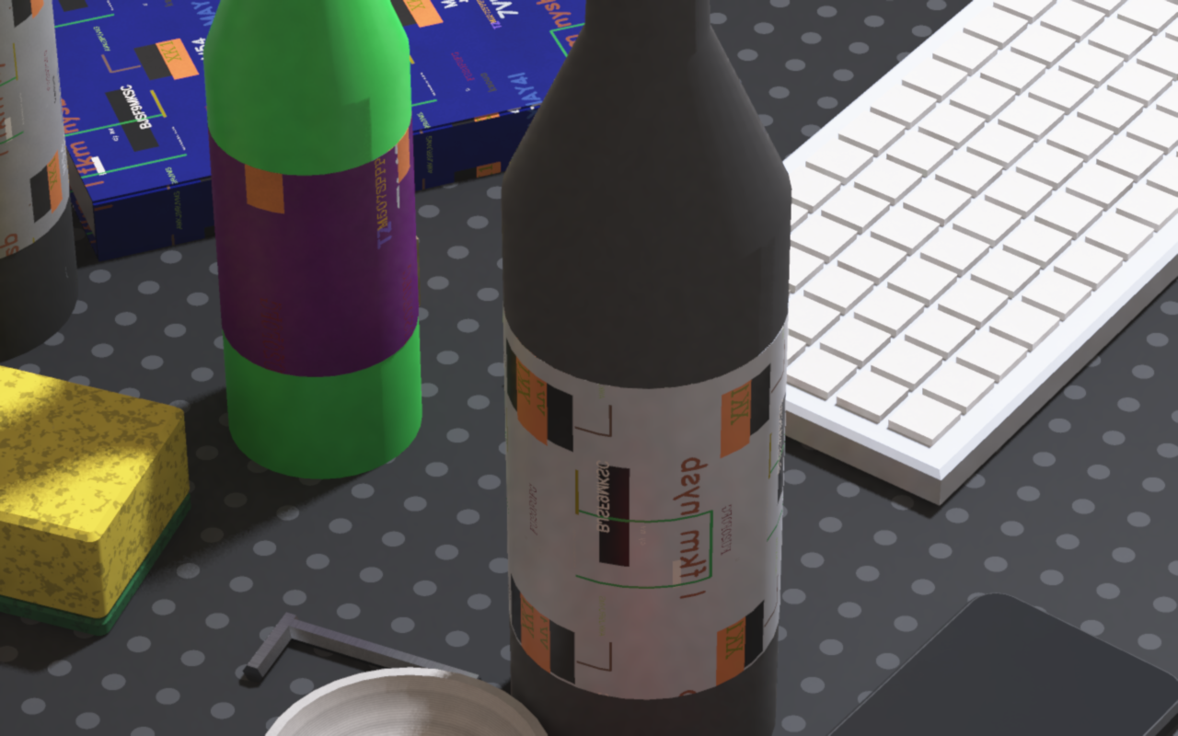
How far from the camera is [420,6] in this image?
1527mm

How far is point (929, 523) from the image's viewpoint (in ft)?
4.44

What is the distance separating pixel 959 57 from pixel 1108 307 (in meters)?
0.14

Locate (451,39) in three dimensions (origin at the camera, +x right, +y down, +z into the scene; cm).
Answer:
(-4.6, -11.1, 151.2)

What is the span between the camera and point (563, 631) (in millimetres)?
1230

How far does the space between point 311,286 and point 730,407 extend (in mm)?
190

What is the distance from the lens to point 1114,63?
1511mm

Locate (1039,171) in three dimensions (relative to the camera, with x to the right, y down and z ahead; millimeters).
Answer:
(147, -64, 1464)

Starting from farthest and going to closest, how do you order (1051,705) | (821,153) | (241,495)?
1. (821,153)
2. (241,495)
3. (1051,705)

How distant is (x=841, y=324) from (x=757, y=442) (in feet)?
0.69

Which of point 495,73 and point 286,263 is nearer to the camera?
point 286,263

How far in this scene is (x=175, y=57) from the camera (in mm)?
1504

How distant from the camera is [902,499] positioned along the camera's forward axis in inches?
53.65

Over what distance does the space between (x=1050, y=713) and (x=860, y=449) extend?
125 millimetres

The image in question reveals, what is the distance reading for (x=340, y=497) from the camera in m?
1.36

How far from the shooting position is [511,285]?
117.6cm

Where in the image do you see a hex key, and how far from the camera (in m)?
(333, 646), 1.306 m

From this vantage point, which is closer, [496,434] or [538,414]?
[538,414]
